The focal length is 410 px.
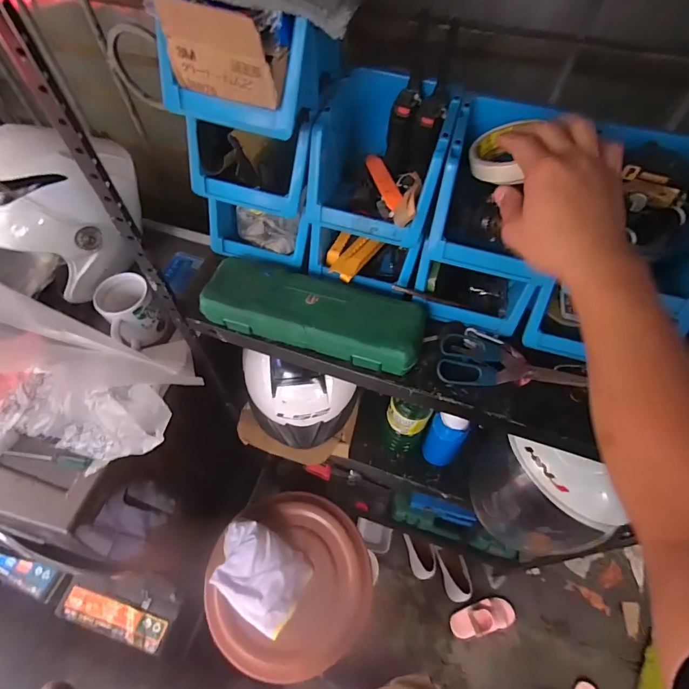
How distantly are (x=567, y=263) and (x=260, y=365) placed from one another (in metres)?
0.507

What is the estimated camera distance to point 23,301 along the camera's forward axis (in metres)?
0.599

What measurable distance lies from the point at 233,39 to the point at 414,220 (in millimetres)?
238

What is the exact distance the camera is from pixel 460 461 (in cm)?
81.7

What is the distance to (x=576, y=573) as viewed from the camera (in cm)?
128.4

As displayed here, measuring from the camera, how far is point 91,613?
102.3cm

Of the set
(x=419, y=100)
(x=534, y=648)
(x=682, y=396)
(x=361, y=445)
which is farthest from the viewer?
(x=534, y=648)

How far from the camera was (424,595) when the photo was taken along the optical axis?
127.9 cm

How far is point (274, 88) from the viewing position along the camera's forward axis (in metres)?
0.377

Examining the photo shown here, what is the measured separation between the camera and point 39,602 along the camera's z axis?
1.061 m

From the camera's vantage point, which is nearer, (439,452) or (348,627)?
(439,452)

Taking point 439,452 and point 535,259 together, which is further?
point 439,452

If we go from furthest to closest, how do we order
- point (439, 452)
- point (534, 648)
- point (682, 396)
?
point (534, 648) → point (439, 452) → point (682, 396)

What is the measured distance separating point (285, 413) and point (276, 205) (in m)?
0.368

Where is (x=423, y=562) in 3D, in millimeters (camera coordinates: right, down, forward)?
(247, 681, 1280)

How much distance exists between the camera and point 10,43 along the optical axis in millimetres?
291

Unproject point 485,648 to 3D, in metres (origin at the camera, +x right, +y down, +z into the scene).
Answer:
(0.411, 0.890, 1.197)

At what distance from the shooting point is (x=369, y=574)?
0.969m

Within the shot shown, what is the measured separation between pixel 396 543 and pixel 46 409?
1115mm

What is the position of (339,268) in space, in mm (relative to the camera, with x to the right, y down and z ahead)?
(-6, -104, 562)

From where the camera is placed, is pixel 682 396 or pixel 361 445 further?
pixel 361 445

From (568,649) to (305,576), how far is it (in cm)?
93.5

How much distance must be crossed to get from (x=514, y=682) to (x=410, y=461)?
87.2 cm
